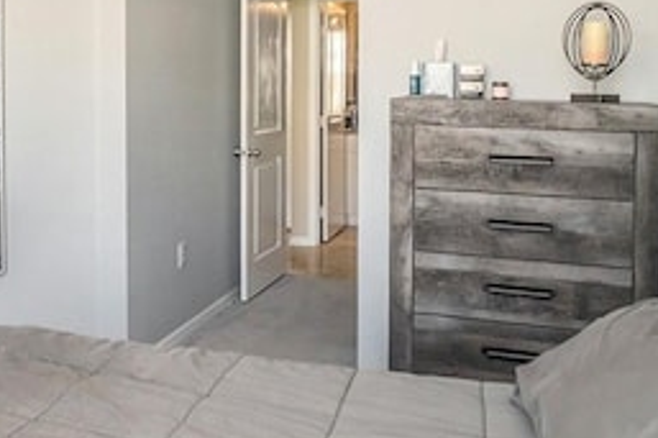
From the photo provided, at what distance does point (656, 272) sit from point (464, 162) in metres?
0.65

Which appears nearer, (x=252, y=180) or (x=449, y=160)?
(x=449, y=160)

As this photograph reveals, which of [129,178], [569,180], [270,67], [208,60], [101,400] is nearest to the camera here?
[101,400]

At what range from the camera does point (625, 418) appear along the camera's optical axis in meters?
1.32

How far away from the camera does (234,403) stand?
1.66 meters

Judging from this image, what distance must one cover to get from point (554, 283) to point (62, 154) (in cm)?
212

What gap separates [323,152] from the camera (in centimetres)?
678

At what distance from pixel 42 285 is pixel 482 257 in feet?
6.46

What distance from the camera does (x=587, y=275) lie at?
2.68m

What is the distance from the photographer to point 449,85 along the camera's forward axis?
3.06 meters

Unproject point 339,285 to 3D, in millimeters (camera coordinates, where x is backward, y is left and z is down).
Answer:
(-5516, -39, 430)

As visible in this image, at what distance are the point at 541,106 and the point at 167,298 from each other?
222cm

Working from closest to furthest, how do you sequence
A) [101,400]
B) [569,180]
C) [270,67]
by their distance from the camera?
[101,400]
[569,180]
[270,67]

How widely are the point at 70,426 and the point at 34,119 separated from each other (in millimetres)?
2188

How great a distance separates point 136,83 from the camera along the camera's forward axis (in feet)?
11.7

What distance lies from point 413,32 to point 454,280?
104 centimetres

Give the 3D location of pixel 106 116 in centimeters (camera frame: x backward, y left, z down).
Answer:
(-349, 104, -47)

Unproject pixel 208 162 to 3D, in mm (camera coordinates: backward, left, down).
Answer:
(-4494, 708, -330)

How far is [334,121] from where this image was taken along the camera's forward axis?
7.34 m

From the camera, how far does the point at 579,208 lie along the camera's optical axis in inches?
104

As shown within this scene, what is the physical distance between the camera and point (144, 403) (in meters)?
1.62

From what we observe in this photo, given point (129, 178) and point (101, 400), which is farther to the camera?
point (129, 178)
